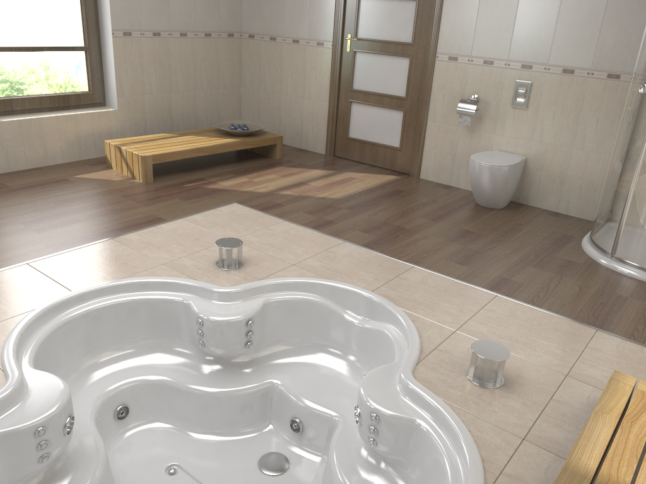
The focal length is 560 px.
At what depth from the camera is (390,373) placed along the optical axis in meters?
2.33

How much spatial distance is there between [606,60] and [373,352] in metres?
2.69

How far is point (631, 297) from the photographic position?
9.94ft

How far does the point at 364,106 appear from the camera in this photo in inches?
205

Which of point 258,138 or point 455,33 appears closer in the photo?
point 455,33

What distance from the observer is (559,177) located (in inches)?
167

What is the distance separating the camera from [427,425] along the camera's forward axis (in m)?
2.05

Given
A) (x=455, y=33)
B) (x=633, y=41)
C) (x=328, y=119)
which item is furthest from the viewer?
(x=328, y=119)

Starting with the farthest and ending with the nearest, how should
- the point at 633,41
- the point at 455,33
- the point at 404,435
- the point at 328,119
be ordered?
the point at 328,119 → the point at 455,33 → the point at 633,41 → the point at 404,435

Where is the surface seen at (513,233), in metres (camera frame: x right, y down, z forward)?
(1.31, -0.06, 3.83)

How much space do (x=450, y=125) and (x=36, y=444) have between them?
3.81 metres

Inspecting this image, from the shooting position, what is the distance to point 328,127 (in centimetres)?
546

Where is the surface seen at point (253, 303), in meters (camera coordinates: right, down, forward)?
(-0.35, 0.31, 2.81)

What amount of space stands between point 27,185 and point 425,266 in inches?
117

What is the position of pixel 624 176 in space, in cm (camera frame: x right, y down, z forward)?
(177, -39, 329)

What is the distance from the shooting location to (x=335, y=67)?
523cm

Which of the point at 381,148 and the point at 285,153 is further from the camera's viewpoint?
the point at 285,153

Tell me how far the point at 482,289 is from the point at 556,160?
1.76 metres

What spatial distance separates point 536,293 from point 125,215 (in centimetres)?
259

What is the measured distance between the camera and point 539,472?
1.80 metres

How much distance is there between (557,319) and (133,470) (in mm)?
2126

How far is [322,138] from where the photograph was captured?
5565 millimetres

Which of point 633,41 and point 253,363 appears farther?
point 633,41
